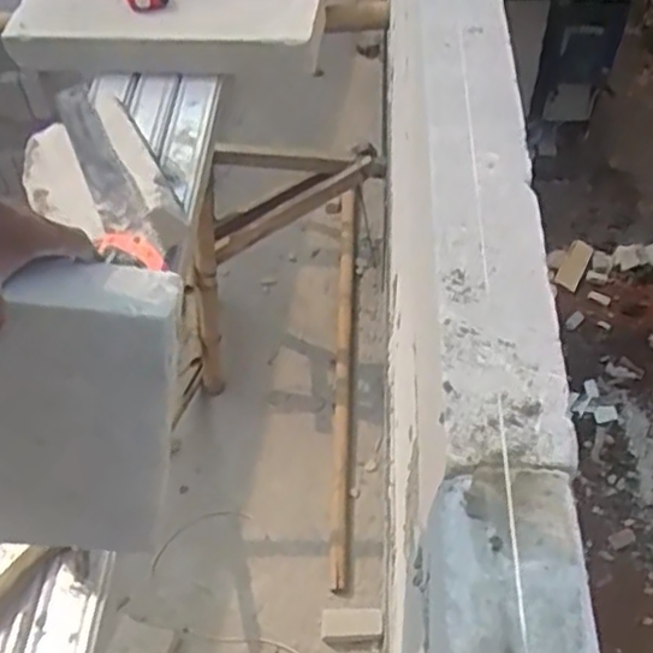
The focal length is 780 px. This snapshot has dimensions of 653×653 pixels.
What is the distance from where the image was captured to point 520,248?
524mm

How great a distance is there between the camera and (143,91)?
164.0 cm

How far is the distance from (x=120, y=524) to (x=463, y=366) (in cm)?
33.0

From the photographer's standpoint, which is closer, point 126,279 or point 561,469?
point 561,469

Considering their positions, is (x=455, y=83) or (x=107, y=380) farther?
(x=455, y=83)

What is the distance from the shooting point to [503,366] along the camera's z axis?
465 mm

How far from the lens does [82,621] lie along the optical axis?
3.085 feet

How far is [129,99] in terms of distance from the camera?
164.7 centimetres

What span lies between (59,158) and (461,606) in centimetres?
124.2

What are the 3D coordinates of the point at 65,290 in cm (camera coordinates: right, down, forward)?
(-17.8, -2.3, 55.9)

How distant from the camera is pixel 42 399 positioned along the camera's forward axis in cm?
57.7

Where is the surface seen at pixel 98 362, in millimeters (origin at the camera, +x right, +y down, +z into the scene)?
(-159, 26, 565)

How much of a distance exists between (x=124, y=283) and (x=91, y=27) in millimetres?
1245

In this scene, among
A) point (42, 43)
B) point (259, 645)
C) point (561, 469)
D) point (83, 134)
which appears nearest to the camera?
point (561, 469)

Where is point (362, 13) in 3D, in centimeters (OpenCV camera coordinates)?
(9.1, -74.5, 196.5)

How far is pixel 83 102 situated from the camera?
1436mm

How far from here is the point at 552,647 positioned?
1.153ft

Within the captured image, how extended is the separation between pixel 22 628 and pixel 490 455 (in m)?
0.746

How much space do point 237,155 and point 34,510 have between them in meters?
2.240

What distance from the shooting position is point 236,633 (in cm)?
272.8

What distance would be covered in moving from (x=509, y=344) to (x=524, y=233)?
0.328 ft

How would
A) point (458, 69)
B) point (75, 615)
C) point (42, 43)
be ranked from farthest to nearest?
point (42, 43) → point (75, 615) → point (458, 69)

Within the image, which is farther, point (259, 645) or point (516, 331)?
point (259, 645)
